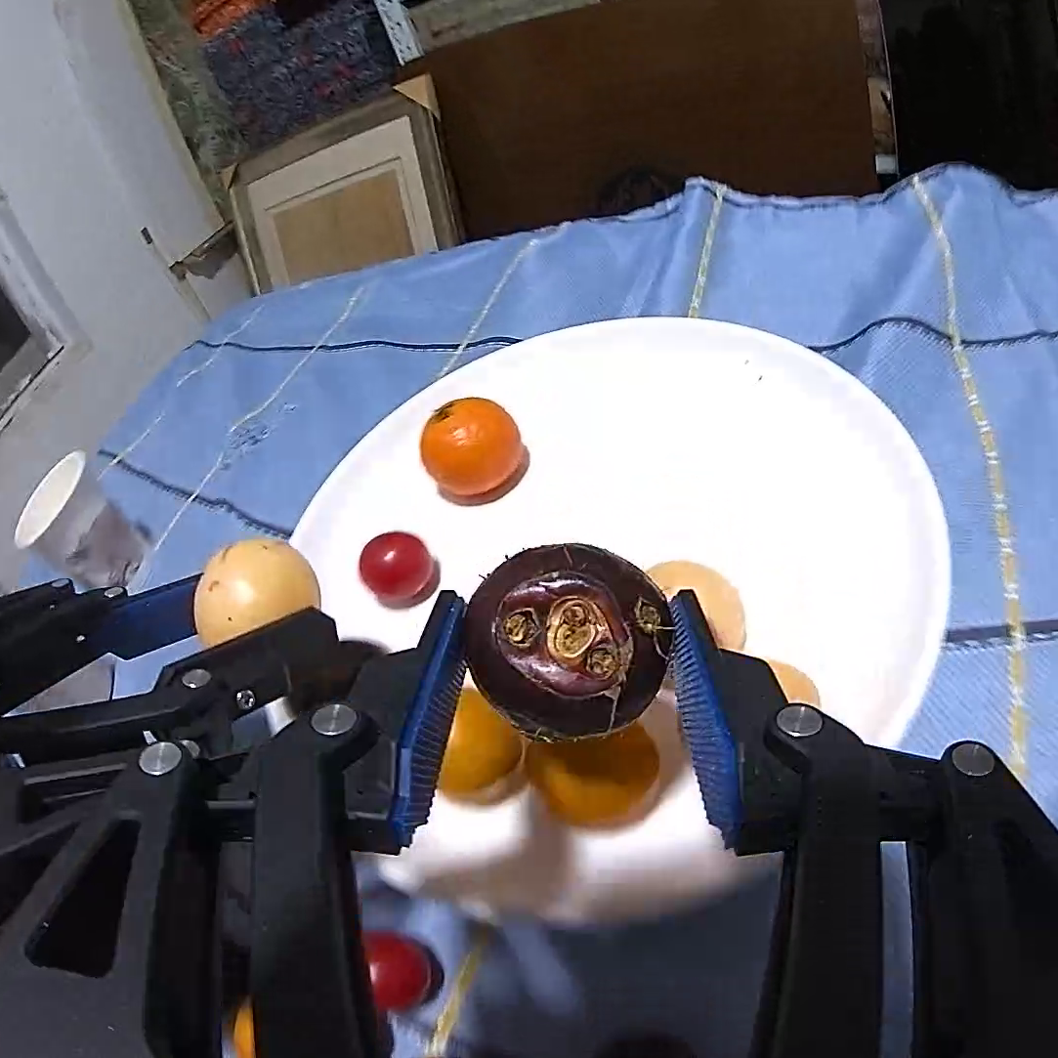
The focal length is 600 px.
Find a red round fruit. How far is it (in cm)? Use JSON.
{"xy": [395, 563], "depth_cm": 22.9}
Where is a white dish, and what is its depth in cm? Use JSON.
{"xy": [725, 447], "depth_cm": 25.2}
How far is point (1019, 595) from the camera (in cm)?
17.0
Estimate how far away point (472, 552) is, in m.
0.254
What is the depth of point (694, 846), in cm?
13.8
